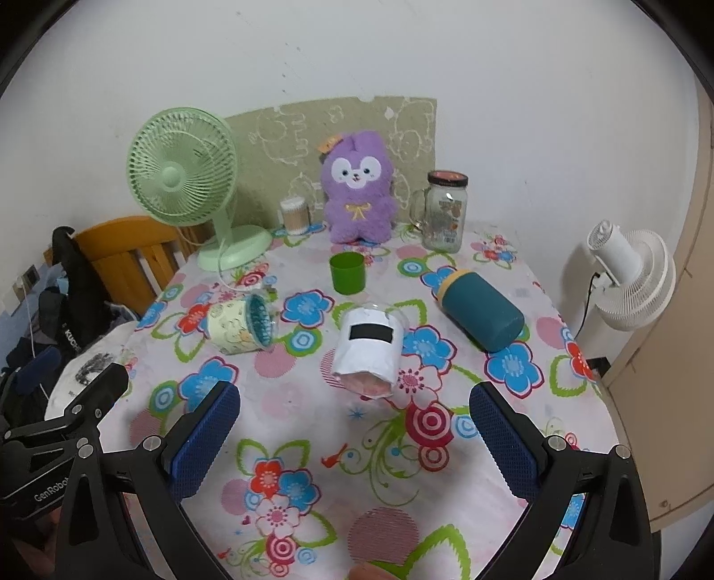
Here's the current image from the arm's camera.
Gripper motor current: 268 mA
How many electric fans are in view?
There are two electric fans.

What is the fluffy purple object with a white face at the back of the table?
A plush toy

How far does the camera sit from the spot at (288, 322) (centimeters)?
37.0

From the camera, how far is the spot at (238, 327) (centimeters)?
29.3

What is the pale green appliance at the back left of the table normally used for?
Blowing air to cool people

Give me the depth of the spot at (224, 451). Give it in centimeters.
23.0

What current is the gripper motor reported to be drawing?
268 mA

